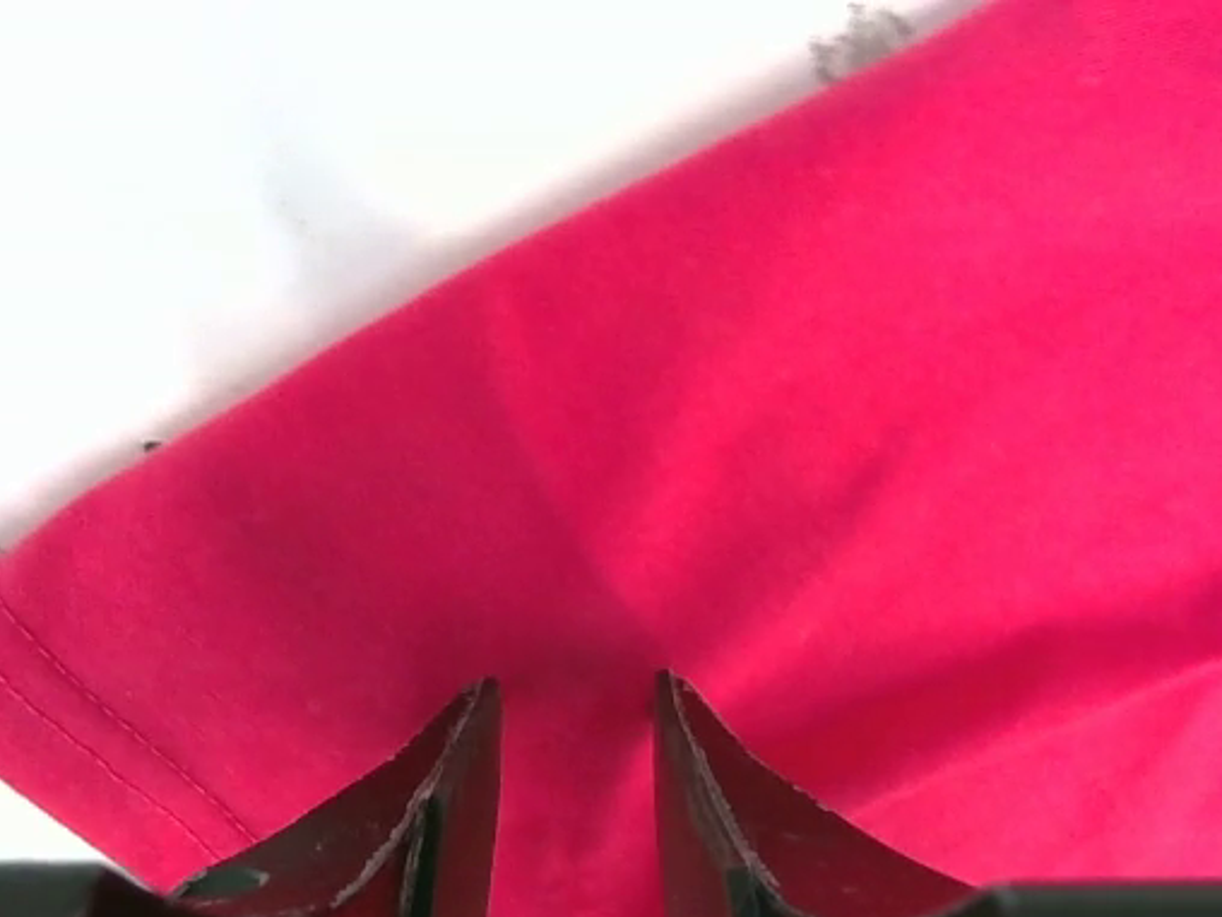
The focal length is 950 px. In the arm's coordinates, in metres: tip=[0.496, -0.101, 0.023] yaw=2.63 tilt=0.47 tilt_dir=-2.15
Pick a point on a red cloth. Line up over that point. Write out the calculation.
Red cloth: pixel (908, 422)
Where the gripper would land: (570, 686)
Offset right in the image ~ 0.049 m
Offset up in the image ~ 0.043 m
Image right, in the arm's axes = (cos(yaw), sin(yaw)) = (cos(2.63), sin(2.63)) = (-0.872, 0.490)
Image up, in the arm's axes = (-sin(yaw), cos(yaw)) = (-0.490, -0.872)
Move = offset right * image right + offset up * image up = 0.049 * (-0.872, 0.490) + 0.043 * (-0.490, -0.872) = (-0.064, -0.013) m
New position = tip + move = (0.496, -0.101) + (-0.064, -0.013) = (0.432, -0.114) m
Distance to move = sqrt((-0.064)**2 + (-0.013)**2) = 0.065 m
Lined up already (within 0.02 m)? 0.065 >= 0.02, so no
